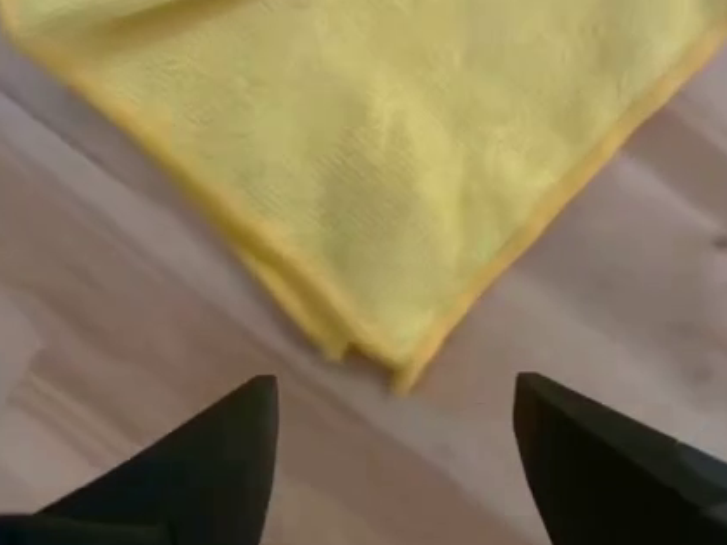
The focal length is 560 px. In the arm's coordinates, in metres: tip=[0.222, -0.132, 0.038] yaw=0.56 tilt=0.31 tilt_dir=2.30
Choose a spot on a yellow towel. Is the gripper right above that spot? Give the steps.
Yellow towel: at (382, 124)
Spot straight below the gripper: (393, 357)
Gap right in the image ≈ -0.004 m
Gap up in the image ≈ 0.064 m
Image right, in the arm's axes = (cos(yaw), sin(yaw)) = (cos(0.56), sin(0.56)) = (0.847, 0.531)
Image up, in the arm's axes = (-sin(yaw), cos(yaw)) = (-0.531, 0.847)
Move = gap right × image right + gap up × image up = -0.004 × (0.847, 0.531) + 0.064 × (-0.531, 0.847) = (-0.037, 0.052) m
Goal = tip + move = (0.222, -0.132) + (-0.037, 0.052) = (0.185, -0.080) m
Distance to move = √((-0.037)² + 0.052²) = 0.064 m
Lined up (within 0.02 m)? 0.064 ≥ 0.02, so no
